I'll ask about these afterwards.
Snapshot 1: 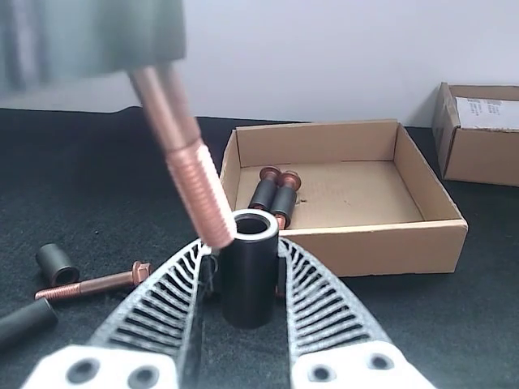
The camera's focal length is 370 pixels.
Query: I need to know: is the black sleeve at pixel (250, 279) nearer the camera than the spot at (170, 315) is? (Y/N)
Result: N
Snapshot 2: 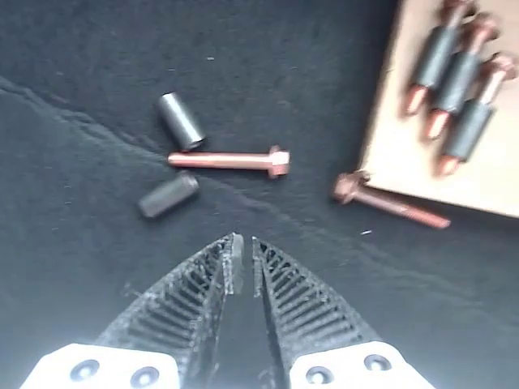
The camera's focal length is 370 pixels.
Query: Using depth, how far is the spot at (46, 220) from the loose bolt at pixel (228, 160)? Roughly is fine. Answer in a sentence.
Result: The spot at (46, 220) and the loose bolt at pixel (228, 160) are 0.14 m apart.
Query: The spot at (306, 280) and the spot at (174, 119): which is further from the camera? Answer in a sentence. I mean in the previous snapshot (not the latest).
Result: Of the spot at (306, 280) and the spot at (174, 119), the one sitting further away is the spot at (306, 280).
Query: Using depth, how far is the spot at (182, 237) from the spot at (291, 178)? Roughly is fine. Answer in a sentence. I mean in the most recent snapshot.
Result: The direct distance between the spot at (182, 237) and the spot at (291, 178) works out to 0.08 m.
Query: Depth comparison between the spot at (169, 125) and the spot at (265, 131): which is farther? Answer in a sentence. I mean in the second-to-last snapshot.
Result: Measured from the camera, the farther of the spot at (169, 125) and the spot at (265, 131) is the spot at (265, 131).
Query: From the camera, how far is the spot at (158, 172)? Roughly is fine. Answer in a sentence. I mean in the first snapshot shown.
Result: In camera coordinates, the spot at (158, 172) has a depth of 0.37 m.
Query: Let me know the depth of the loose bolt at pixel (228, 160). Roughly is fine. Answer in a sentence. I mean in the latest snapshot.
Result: The estimated depth of the loose bolt at pixel (228, 160) from the camera is 0.23 m.
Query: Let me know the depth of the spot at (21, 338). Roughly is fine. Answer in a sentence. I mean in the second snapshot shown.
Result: The range from the camera to the spot at (21, 338) is 0.27 m.
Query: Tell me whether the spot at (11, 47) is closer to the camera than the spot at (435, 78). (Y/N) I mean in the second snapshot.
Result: N
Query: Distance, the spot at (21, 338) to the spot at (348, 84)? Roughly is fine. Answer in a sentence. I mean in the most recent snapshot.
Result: The spot at (21, 338) and the spot at (348, 84) sit about 0.29 m from each other.
